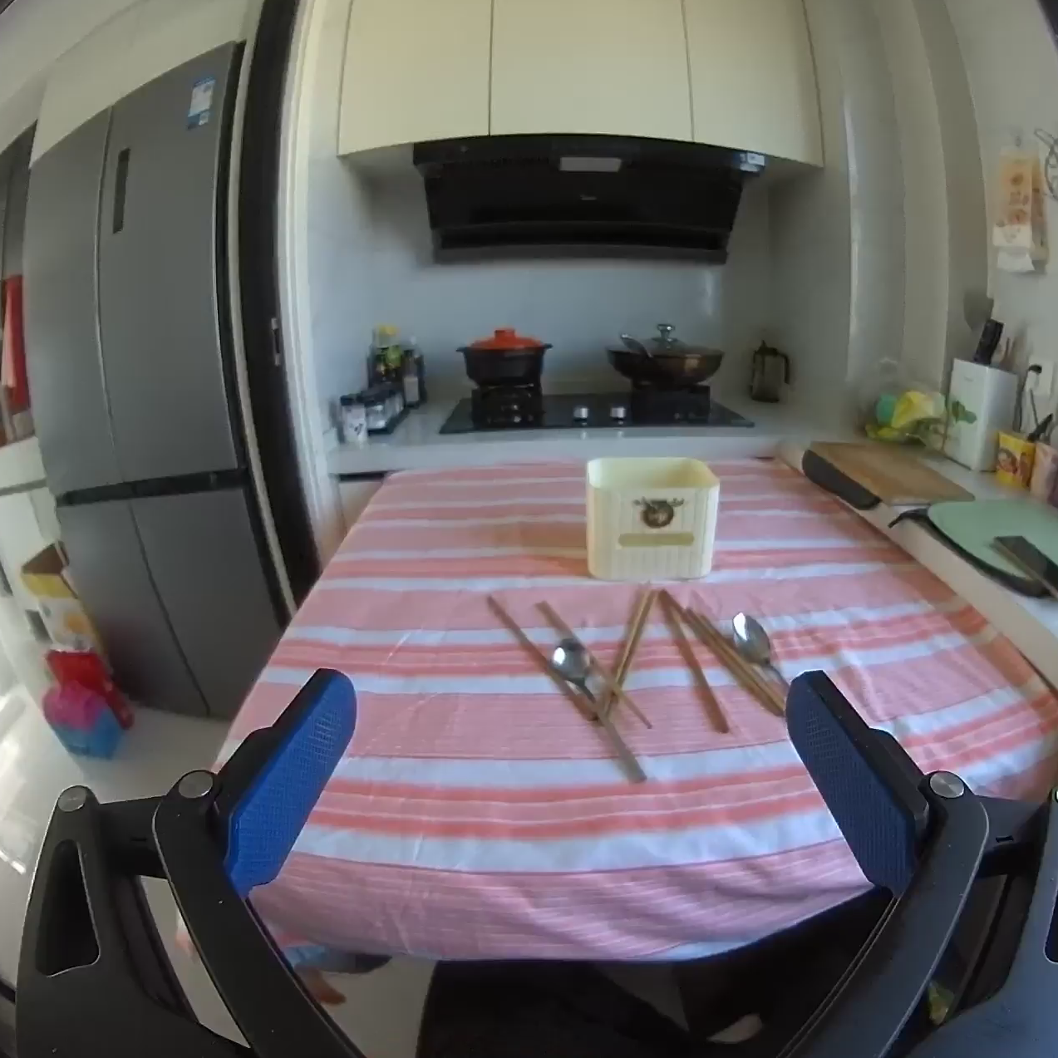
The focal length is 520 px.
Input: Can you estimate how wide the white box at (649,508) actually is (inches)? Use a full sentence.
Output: The white box at (649,508) measures 6.3 inches across.
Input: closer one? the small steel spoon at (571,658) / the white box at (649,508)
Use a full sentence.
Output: Of the small steel spoon at (571,658) and the white box at (649,508), nearest the camera position is the small steel spoon.
